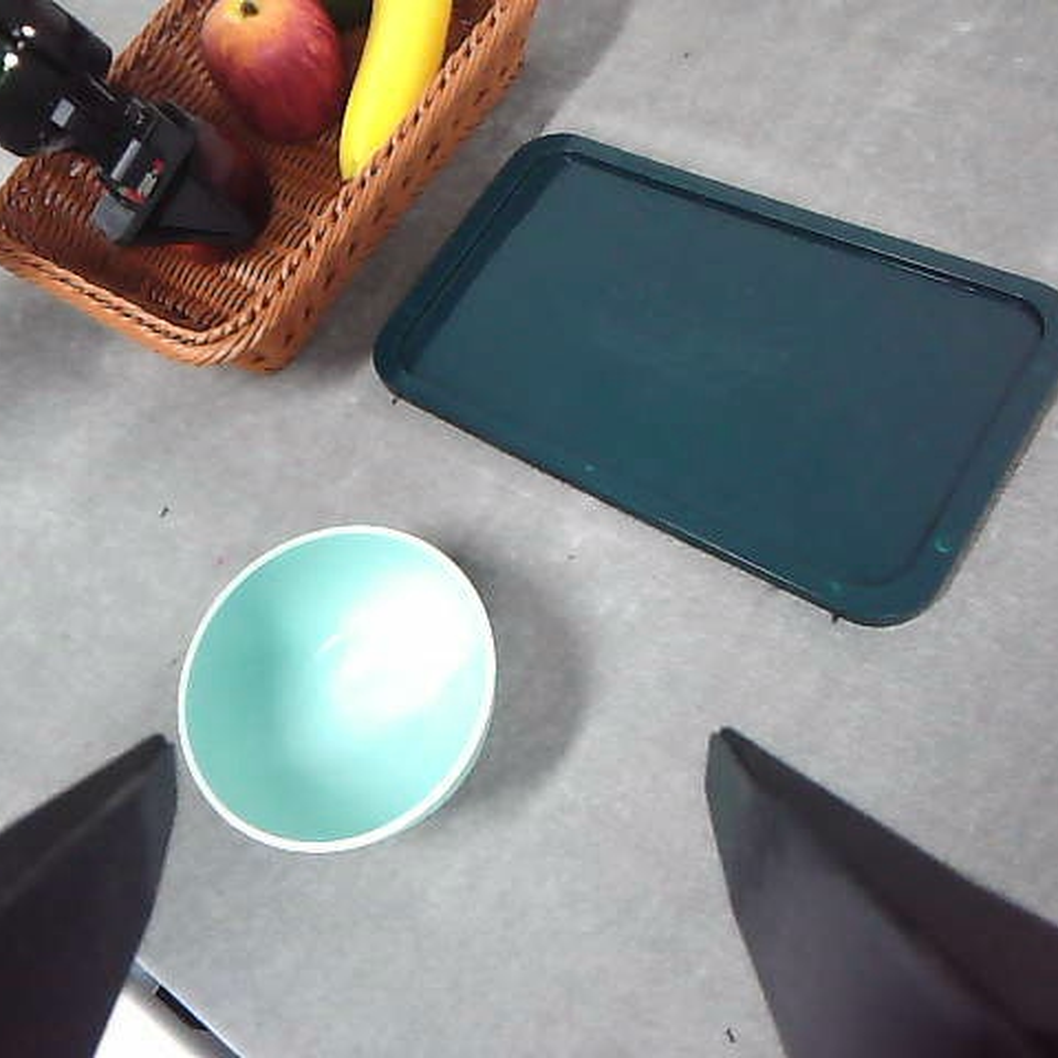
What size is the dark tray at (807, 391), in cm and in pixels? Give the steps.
True span ≈ 26.7 cm
Edges: (468, 218), (1000, 479)
Span in pixels = √((1000 − 468)² + (479 − 218)²) = 593 px
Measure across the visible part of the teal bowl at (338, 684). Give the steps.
True span ≈ 11.6 cm
Edges: (181, 689), (492, 689)
Span in pixels = 492 − 181 = 311 px
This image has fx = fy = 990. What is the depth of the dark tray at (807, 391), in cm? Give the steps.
Distance = focal length × true span ÷ span in pixels = 990 × 26.7 ÷ 593 = 44.6 cm
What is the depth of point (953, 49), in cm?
47.2
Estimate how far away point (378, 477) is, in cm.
45.4
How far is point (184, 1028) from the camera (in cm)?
37.7
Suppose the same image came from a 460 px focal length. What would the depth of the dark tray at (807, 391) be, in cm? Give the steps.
Distance = focal length × true span ÷ span in pixels = 460 × 26.7 ÷ 593 = 20.7 cm
